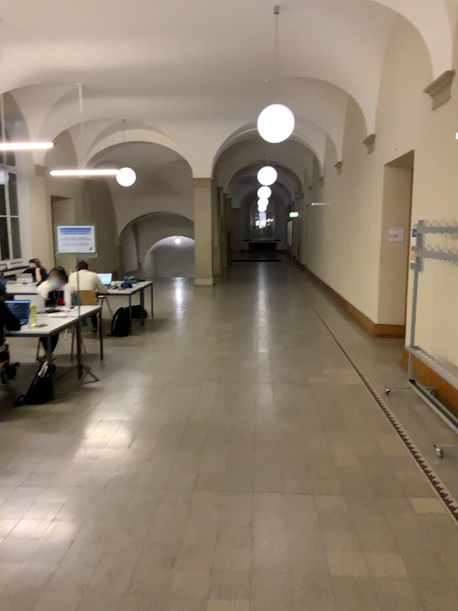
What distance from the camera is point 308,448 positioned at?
401 cm

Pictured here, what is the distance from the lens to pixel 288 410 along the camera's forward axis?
477cm

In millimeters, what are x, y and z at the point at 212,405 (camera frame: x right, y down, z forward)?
(-152, 1033, 4887)

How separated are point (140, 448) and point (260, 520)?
131cm

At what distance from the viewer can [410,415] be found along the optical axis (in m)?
4.60

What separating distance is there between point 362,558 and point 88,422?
2.69m

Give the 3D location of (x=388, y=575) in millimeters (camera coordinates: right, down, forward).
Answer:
(809, 1389, 2543)

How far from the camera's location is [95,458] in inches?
150

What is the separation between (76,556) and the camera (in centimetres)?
268

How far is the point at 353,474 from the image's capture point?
141 inches

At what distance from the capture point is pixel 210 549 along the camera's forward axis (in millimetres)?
2756

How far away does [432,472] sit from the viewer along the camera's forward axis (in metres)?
3.58

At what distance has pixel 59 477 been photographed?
3.53m

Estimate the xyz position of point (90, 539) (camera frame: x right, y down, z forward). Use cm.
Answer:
(-77, 134, 282)

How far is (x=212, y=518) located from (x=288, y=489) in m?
0.61
